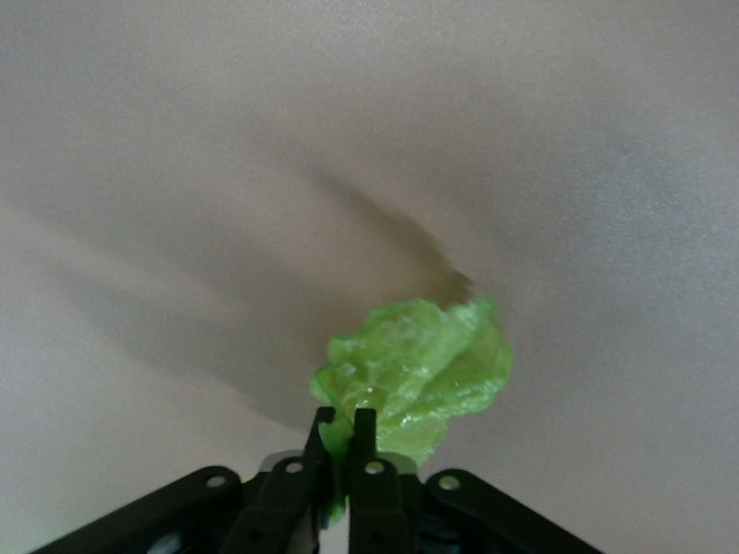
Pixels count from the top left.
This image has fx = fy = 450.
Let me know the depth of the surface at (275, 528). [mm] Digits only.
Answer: 88
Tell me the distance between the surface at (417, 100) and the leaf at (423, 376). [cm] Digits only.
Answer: 10
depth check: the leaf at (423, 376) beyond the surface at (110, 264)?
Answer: nope
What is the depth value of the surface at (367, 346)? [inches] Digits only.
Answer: 7
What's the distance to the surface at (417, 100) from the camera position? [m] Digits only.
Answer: 0.15
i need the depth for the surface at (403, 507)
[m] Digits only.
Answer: 0.10
